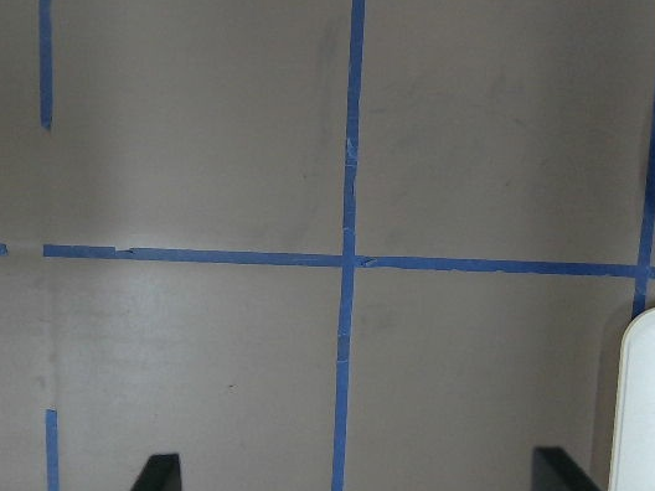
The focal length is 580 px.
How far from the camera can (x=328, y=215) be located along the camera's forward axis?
465 mm

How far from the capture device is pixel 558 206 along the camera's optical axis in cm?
46.6

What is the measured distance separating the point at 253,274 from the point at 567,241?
0.835ft

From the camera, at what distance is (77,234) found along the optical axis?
1.525ft

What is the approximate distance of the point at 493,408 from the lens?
0.486m

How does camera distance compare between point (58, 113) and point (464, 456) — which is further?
point (464, 456)

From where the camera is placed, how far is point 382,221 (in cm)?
46.6

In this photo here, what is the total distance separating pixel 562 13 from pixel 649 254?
203 millimetres

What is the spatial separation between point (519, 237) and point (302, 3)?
9.87 inches

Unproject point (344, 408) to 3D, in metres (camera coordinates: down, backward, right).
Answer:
(0.137, -0.484, 0.014)

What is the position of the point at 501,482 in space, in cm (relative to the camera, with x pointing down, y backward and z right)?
(20.3, -49.4, 14.9)

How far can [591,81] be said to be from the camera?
0.454m

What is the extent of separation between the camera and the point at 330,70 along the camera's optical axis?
0.452 meters

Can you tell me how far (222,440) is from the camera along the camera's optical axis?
1.598ft

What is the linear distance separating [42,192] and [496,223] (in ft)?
1.202

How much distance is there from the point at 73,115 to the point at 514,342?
1.313 ft

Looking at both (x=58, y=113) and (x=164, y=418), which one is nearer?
(x=58, y=113)

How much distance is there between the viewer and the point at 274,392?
48.2 cm

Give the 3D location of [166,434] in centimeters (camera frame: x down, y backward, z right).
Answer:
(16.2, -48.6, -13.7)

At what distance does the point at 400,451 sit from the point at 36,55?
0.438m
